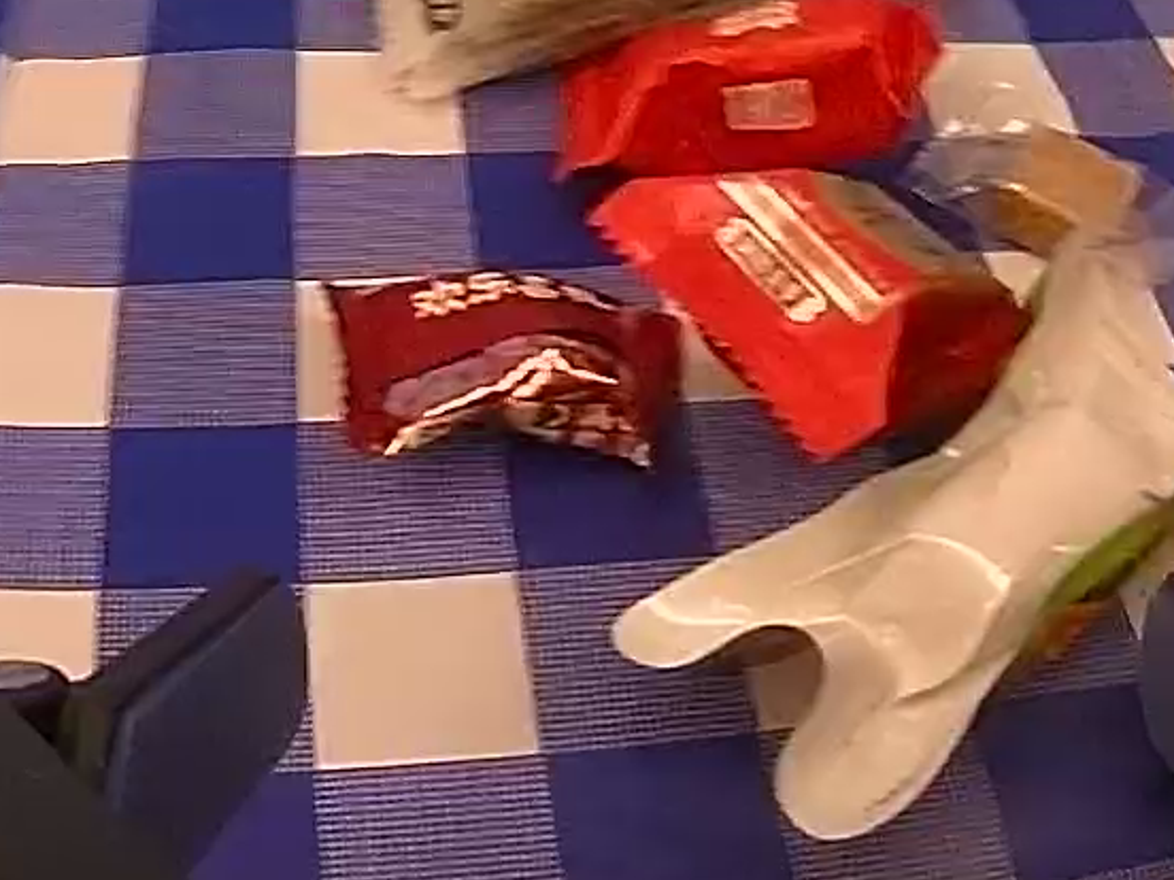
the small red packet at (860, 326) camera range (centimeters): 20.5
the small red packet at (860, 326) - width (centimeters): 4.6
